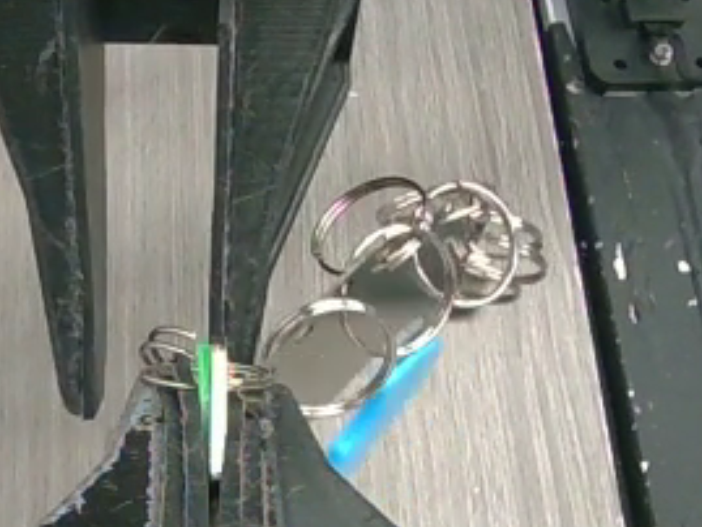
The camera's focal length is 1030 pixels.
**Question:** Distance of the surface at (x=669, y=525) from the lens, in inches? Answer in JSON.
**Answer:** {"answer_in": 16.5}

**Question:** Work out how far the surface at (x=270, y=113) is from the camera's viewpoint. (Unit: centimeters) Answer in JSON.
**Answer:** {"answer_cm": 15.2}

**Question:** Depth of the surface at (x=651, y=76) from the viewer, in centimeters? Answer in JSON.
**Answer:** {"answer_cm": 50.3}

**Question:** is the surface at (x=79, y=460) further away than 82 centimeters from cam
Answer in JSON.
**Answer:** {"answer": false}

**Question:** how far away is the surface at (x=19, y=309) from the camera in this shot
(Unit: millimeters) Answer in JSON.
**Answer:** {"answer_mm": 425}

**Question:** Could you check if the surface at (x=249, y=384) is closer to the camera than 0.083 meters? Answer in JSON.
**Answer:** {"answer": false}

